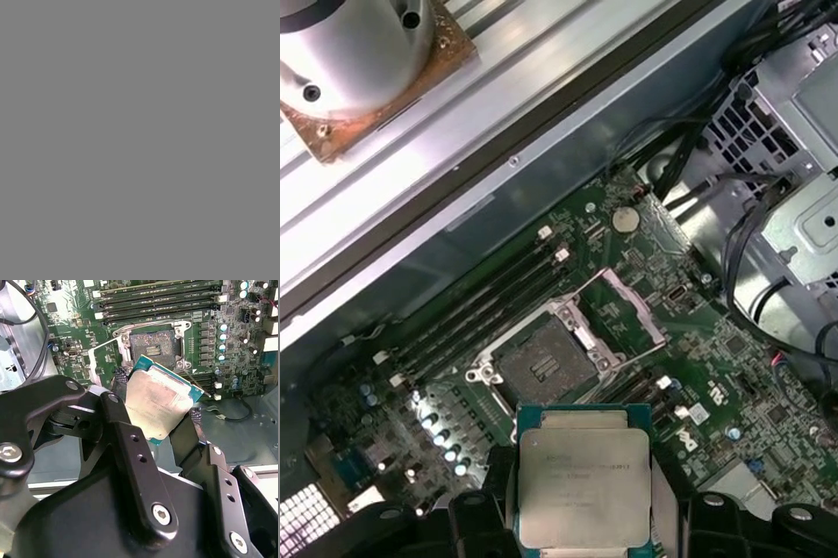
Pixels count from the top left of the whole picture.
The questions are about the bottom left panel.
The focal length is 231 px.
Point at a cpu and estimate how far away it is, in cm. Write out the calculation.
Position in the image: (157, 404)
Opposite edges: (127, 385), (182, 418)
Span in pixels = sqrt((182 - 127)**2 + (418 - 385)**2) = 64 px
Real span ~ 4.0 cm
Depth = focal length * real span / span in pixels = 231 * 4.0 / 64 = 14.4 cm
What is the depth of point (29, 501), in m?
0.064
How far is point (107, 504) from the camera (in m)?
0.065
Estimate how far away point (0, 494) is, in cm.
6.1
